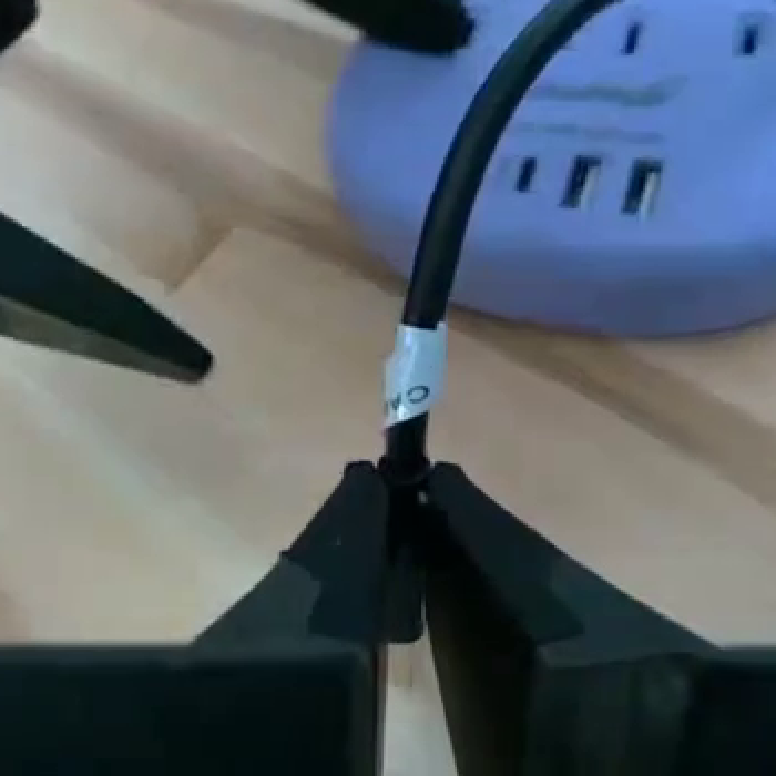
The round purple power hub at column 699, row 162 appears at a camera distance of 12.0 cm.
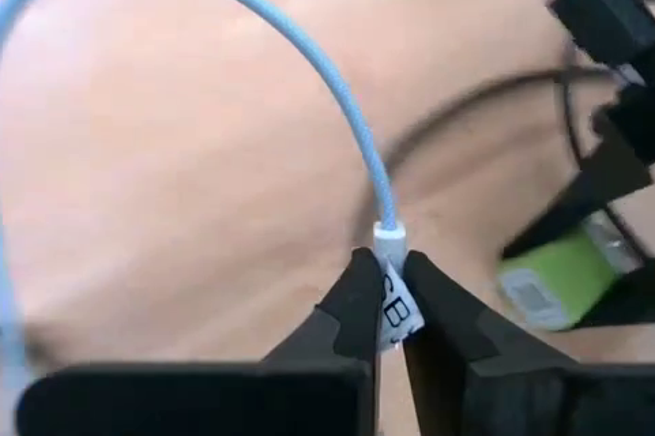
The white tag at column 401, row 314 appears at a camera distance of 9.0 cm.
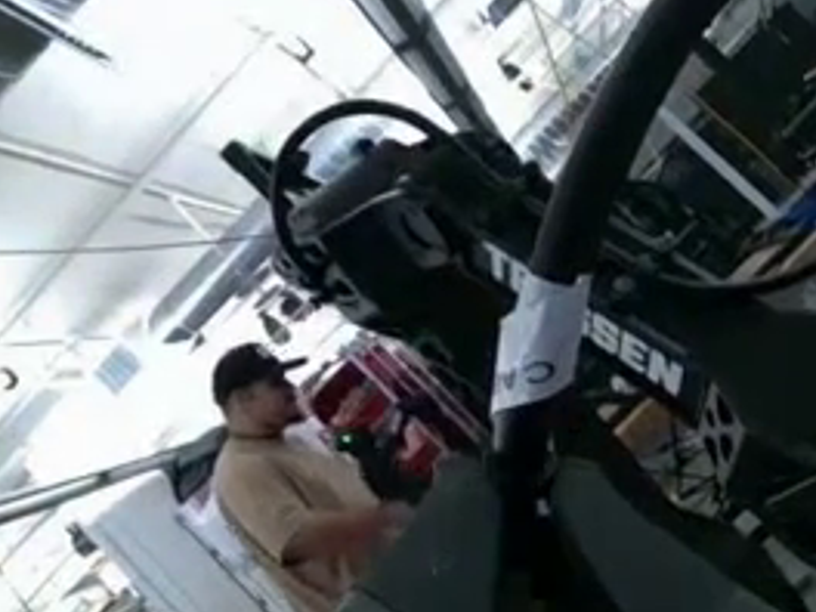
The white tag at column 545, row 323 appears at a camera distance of 9.9 cm.
